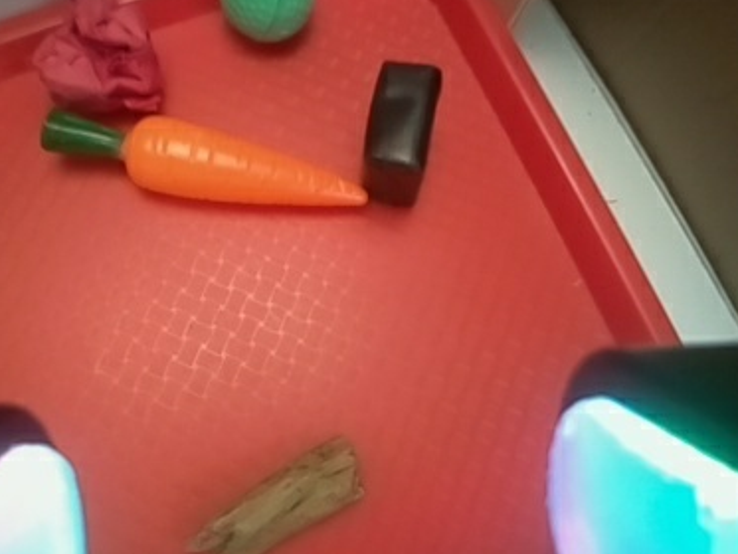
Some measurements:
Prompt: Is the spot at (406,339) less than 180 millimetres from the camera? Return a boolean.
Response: false

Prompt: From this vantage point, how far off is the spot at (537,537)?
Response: Looking through the camera, the spot at (537,537) is about 251 millimetres away.

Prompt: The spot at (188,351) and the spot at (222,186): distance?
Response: Taking depth into account, the spot at (188,351) and the spot at (222,186) are 64 millimetres apart.

